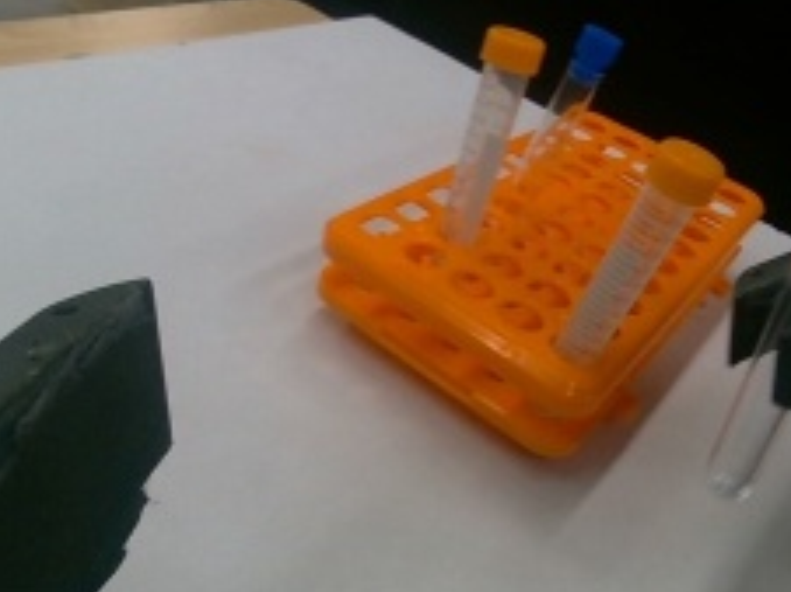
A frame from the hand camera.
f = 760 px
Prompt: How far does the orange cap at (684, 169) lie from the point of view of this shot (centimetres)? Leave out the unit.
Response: 21.8

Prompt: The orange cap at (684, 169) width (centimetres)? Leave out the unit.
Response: 2.0

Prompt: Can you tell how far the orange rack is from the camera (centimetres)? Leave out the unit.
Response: 27.3

